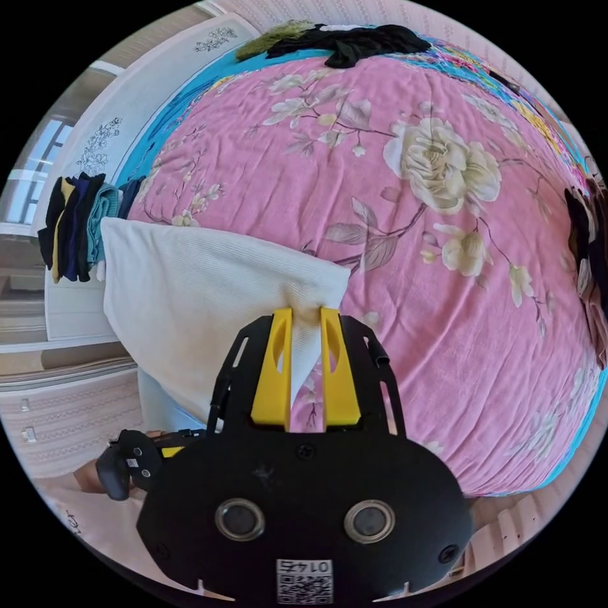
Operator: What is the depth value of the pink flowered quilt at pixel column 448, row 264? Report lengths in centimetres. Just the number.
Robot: 16.8
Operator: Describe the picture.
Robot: A fisheye view shows a black gripper with yellow fingers at a white cloth on a bed with a pink floral cover, with other fabric items around the edges.
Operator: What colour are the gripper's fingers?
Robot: Bright yellow.
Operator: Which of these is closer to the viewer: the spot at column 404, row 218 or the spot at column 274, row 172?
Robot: spot at column 404, row 218
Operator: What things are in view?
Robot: A bed with a floral cover, a white cloth, a row of folded dark and teal fabric items, a dark pile of fabric, a window and two black and yellow grippers.
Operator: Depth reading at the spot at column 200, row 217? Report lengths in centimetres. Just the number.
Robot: 27.8
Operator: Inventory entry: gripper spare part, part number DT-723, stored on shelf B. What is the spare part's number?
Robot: The spare part's number is DT-723.
